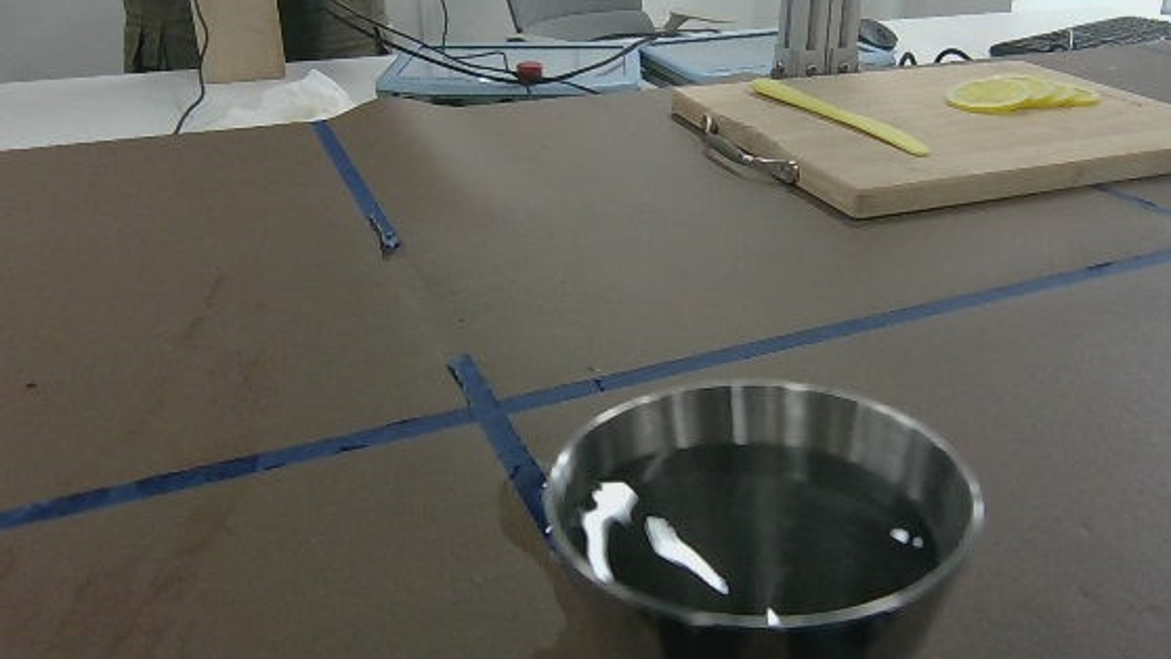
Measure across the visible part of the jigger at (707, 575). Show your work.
Real span ~ 6.8 cm
Edge pixels: (569, 575), (953, 575)
Span in the image = 953 - 569 = 384 px
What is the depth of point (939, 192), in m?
0.533
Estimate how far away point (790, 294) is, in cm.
43.6
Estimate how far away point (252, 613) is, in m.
0.252
